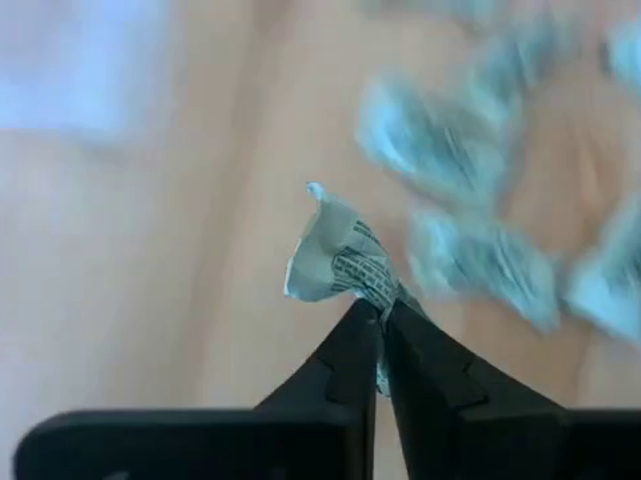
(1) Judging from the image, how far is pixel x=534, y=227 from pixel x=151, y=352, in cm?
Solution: 15.6cm.
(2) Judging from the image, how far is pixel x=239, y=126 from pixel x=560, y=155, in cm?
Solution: 12.5cm.
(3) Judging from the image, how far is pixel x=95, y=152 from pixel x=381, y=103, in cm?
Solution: 12.2cm.
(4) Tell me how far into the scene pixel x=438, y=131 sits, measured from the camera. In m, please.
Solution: 0.164m.
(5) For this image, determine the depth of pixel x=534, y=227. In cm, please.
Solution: 15.5cm.
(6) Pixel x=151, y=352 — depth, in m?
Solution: 0.175m.
